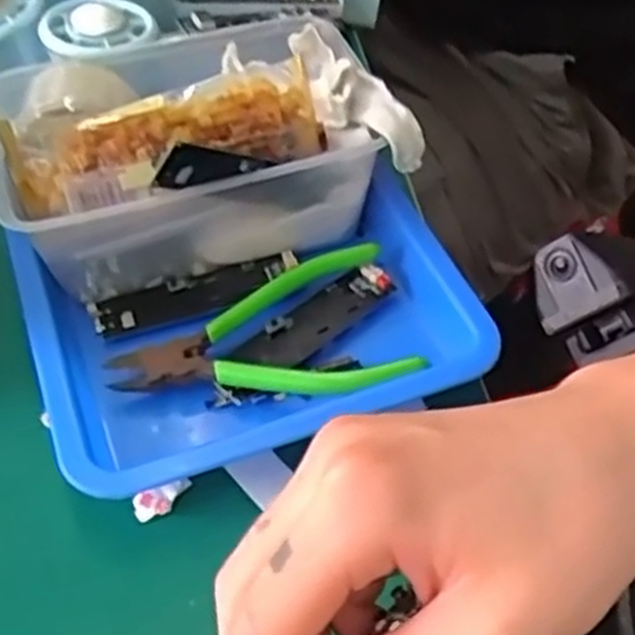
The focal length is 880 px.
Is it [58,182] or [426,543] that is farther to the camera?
[58,182]

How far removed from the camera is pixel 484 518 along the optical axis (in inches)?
8.00

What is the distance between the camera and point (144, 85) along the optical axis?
0.426 metres

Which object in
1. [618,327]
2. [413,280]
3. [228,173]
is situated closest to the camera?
[618,327]

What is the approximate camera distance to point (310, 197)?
383mm

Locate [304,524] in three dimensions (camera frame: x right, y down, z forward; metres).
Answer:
(-0.003, 0.050, 0.208)

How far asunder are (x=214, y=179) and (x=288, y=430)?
0.103 metres

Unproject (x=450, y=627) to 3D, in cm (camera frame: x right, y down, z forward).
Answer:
(3.2, 7.4, 20.7)

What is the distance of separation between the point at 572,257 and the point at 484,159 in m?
0.466

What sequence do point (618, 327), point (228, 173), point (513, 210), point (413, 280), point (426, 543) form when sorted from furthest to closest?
point (513, 210)
point (413, 280)
point (228, 173)
point (618, 327)
point (426, 543)

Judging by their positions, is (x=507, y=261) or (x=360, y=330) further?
(x=507, y=261)

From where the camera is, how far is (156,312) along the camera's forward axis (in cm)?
38.4

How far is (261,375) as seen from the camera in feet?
1.123

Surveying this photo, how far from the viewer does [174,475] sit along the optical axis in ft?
1.013

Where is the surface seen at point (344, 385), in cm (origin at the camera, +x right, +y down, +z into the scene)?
(1.0, 2.6, 33.8)

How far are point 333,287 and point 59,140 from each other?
12.8 centimetres

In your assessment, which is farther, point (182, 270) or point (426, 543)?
point (182, 270)

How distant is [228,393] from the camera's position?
0.349 m

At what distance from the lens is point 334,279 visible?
0.386 meters

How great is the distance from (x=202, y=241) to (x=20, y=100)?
0.115 metres

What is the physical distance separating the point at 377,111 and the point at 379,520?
0.696 feet

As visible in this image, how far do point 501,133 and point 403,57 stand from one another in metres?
0.105

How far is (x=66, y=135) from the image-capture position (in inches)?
13.74
